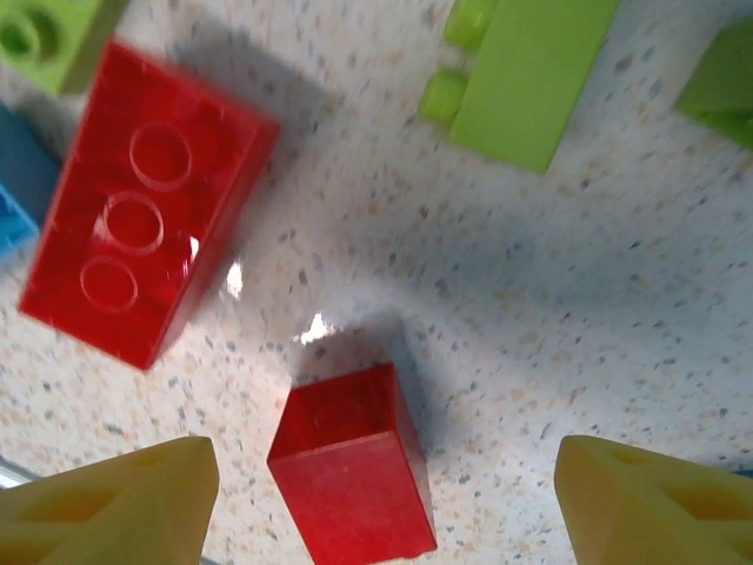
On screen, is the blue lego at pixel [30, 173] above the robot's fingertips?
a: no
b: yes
b: yes

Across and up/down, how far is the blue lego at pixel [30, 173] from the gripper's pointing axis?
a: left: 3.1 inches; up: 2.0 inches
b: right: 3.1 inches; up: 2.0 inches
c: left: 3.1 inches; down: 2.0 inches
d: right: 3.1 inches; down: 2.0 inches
a: left: 3.1 inches; up: 2.0 inches

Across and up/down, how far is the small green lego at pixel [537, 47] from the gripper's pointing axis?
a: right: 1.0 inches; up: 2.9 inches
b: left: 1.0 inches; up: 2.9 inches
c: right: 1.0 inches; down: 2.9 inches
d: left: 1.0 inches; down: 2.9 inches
a: right: 1.0 inches; up: 2.9 inches

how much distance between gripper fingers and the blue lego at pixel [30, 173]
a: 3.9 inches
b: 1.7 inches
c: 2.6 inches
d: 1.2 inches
a: 3.9 inches

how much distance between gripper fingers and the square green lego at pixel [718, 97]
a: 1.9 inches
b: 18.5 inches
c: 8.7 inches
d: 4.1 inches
d: 4.1 inches

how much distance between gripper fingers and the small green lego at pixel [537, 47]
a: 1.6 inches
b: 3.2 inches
b: 3.2 inches

